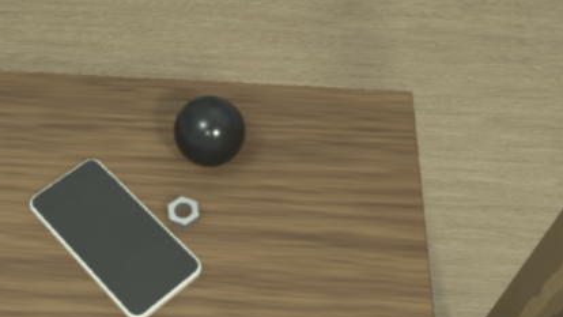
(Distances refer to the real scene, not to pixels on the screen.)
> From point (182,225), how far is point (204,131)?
Approximately 85 mm.
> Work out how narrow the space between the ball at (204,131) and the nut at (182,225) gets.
Approximately 33 mm.
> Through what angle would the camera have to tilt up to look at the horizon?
Approximately 54 degrees.
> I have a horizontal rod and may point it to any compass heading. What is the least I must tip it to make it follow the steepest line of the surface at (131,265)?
Approximately 0 degrees.
